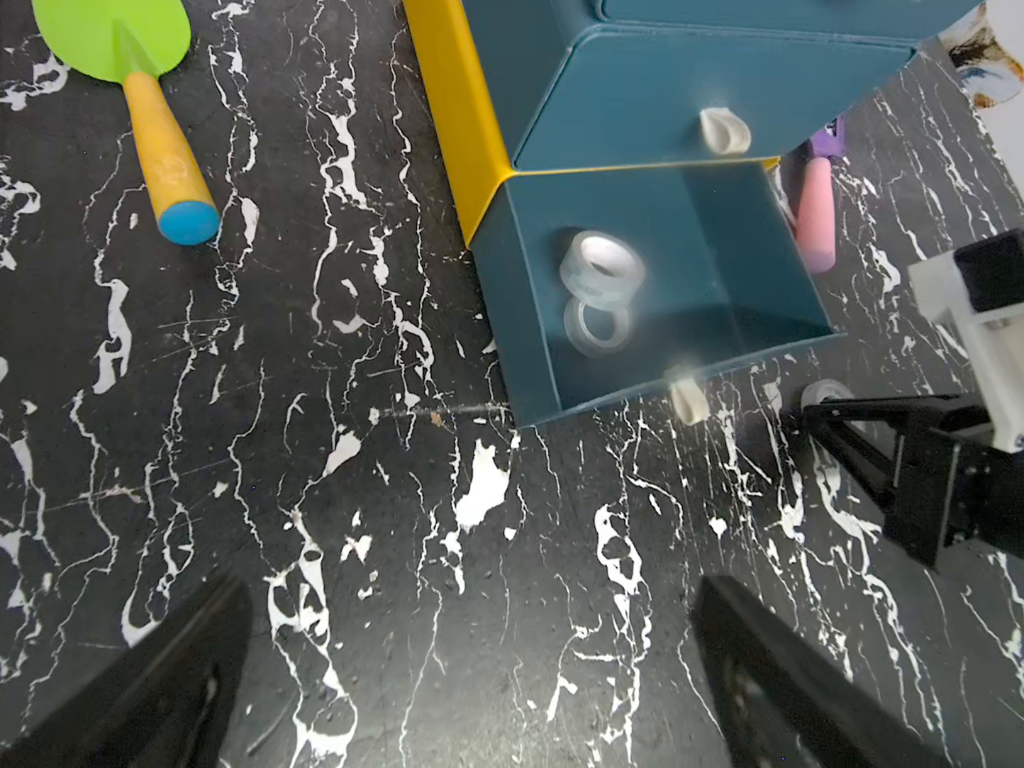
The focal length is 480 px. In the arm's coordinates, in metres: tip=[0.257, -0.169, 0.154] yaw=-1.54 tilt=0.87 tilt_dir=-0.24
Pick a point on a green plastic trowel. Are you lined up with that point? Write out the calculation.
Green plastic trowel: at (110, 15)
Where the gripper would land if lowered vertically: (383, 558)
Gap right in the image ≈ -0.168 m
Gap up in the image ≈ 0.263 m
Image right, in the arm's axes = (cos(yaw), sin(yaw)) = (cos(-1.54), sin(-1.54)) = (0.031, -1.000)
Image up, in the arm's axes = (-sin(yaw), cos(yaw)) = (1.000, 0.031)
Move = gap right × image right + gap up × image up = -0.168 × (0.031, -1.000) + 0.263 × (1.000, 0.031) = (0.258, 0.176) m
Target = tip + move = (0.257, -0.169) + (0.258, 0.176) = (0.515, 0.007) m
Length of the move = √(0.258² + 0.176²) = 0.312 m
Lined up (within 0.02 m)? 0.312 ≥ 0.02, so no
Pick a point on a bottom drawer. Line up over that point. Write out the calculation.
Bottom drawer: at (725, 305)
Where the gripper would land if lowered vertically: (383, 558)
Gap right in the image ≈ 0.225 m
Gap up in the image ≈ 0.146 m
Image right, in the arm's axes = (cos(yaw), sin(yaw)) = (cos(-1.54), sin(-1.54)) = (0.031, -1.000)
Image up, in the arm's axes = (-sin(yaw), cos(yaw)) = (1.000, 0.031)
Move = gap right × image right + gap up × image up = 0.225 × (0.031, -1.000) + 0.146 × (1.000, 0.031) = (0.153, -0.220) m
Target = tip + move = (0.257, -0.169) + (0.153, -0.220) = (0.410, -0.389) m
Length of the move = √(0.153² + (-0.220)²) = 0.268 m
Already lined up (within 0.02 m)? 0.268 ≥ 0.02, so no
